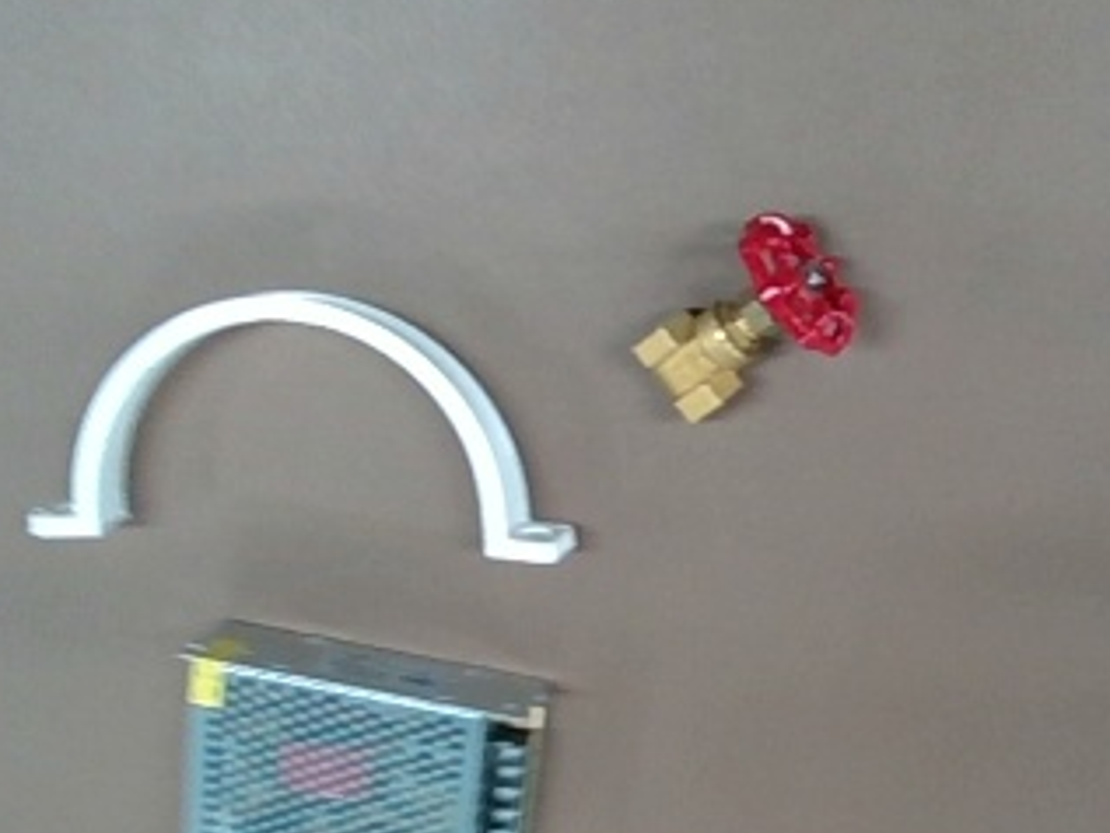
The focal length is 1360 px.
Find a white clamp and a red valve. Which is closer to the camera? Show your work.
White clamp: at (96, 509), depth ≈ 49.8 cm
Red valve: at (796, 281), depth ≈ 43.9 cm
Depths: 43.9 < 49.8
Closer to the camera: red valve
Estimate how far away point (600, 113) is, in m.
0.466
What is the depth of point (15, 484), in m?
0.521
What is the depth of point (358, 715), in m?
0.500
